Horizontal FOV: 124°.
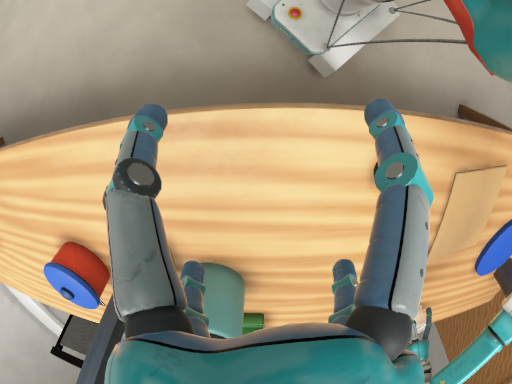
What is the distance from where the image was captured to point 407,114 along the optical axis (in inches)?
12.39

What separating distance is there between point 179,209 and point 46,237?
0.512 meters

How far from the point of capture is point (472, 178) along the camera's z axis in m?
0.356

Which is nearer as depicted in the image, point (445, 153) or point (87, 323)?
point (445, 153)

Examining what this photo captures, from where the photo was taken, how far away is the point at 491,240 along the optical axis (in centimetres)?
46.1

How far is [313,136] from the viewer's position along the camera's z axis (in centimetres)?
34.4

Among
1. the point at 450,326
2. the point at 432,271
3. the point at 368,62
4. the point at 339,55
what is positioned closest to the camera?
the point at 432,271

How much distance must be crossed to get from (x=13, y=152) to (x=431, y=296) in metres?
1.319

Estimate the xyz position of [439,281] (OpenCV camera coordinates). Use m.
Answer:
(0.587, 0.286, 0.562)

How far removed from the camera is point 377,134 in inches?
3.00

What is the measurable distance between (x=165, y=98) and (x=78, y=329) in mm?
1583

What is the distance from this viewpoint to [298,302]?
587mm

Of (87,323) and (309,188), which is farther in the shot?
(87,323)

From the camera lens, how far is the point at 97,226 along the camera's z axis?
46.6 centimetres

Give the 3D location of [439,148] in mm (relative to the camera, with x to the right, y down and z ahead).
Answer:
(335, -79, 337)

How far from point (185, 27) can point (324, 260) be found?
3.426 ft

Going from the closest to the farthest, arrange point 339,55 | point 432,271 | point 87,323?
point 432,271 < point 339,55 < point 87,323

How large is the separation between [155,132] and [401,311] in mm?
94

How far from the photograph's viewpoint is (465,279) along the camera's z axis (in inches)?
22.55

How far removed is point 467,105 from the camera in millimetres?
919

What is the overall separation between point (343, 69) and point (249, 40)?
435 mm

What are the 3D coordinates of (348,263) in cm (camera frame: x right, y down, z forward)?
(6.1, 4.7, 14.3)

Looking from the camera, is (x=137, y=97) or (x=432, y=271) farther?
(x=137, y=97)
